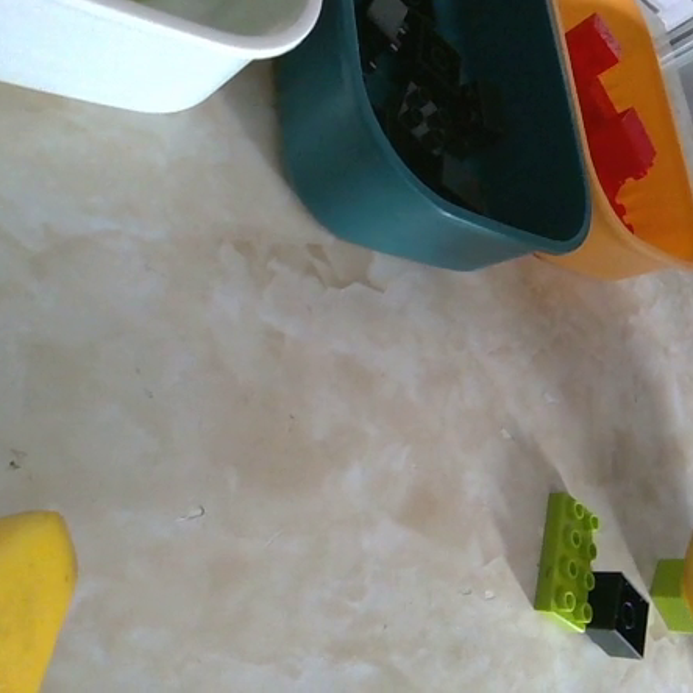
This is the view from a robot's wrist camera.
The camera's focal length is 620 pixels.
1. What's the physical length of the lime green lego located at column 565, row 582? I need it in m. Just the number.
0.063
2. Estimate how far from the lens the lime green lego located at column 565, row 582 is. I need it in m. Just the number.
0.312
